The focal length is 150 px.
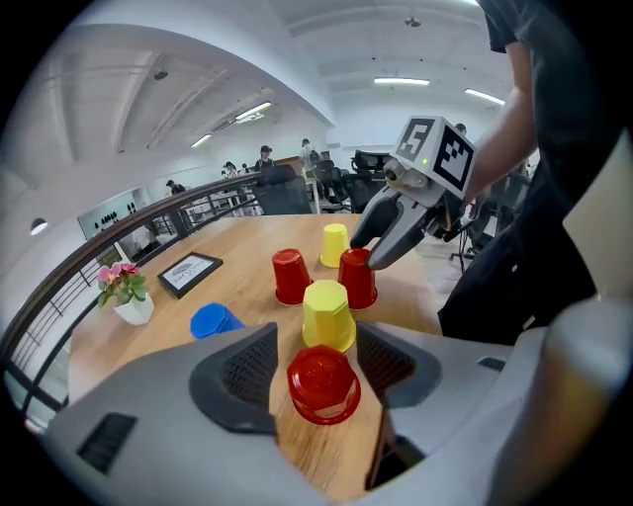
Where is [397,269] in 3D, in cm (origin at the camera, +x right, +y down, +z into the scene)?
(16.5, 3.7, 28.5)

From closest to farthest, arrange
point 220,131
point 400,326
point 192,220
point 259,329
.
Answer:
point 259,329 → point 400,326 → point 192,220 → point 220,131

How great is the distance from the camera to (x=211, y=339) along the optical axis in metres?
0.058

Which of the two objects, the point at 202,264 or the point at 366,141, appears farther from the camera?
the point at 366,141

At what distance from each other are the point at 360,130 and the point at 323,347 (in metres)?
4.852

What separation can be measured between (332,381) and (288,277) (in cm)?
15.9

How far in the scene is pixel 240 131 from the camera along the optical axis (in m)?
3.878

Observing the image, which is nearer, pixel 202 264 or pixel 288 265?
pixel 288 265

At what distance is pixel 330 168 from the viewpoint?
7.108ft

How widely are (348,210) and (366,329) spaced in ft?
9.106

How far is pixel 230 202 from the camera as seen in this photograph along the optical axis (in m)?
2.968

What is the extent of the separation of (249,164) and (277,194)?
4469mm

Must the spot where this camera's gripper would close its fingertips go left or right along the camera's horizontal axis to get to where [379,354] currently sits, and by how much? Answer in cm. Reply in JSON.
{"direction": "right", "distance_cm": 2.4}

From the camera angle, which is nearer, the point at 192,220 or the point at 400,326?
the point at 400,326

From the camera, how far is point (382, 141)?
3.350 metres

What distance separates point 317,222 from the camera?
1.842 feet

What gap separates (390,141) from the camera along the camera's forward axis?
3280 millimetres

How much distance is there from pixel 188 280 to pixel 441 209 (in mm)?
523

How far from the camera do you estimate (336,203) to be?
8.767 feet

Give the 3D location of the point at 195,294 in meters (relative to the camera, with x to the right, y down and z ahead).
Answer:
(-0.277, 0.097, 0.278)

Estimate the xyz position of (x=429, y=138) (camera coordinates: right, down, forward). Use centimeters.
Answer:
(11.1, -11.1, 10.5)

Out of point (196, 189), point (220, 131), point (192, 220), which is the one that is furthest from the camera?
point (220, 131)

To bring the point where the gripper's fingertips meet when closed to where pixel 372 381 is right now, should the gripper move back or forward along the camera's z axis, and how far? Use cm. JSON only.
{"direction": "back", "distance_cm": 4.3}

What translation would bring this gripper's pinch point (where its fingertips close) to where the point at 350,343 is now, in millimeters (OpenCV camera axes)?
(34, 62, 58)

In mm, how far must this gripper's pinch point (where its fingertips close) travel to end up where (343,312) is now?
42

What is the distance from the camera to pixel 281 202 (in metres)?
1.307

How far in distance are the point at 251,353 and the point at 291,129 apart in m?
5.298
